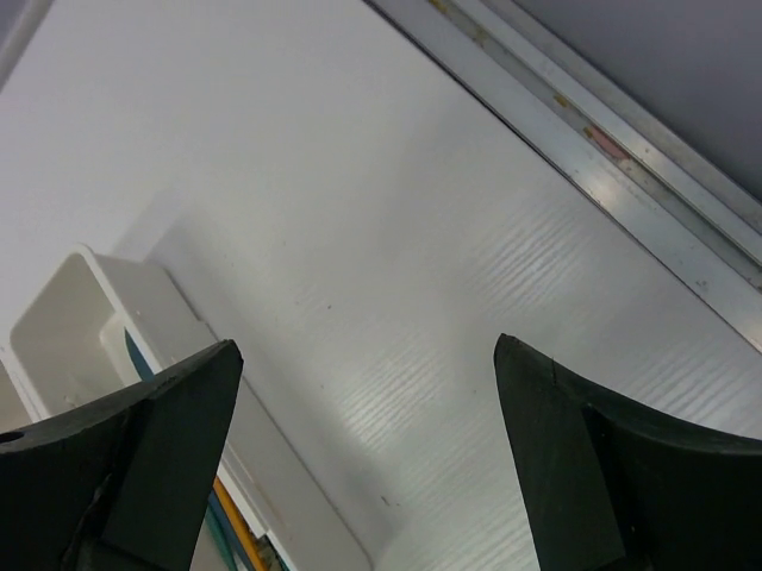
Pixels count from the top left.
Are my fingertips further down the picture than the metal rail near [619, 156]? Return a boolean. true
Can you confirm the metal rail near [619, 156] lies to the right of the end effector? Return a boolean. true
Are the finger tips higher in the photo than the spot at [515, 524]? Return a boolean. true
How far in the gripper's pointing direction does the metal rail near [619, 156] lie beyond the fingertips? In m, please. 0.119 m
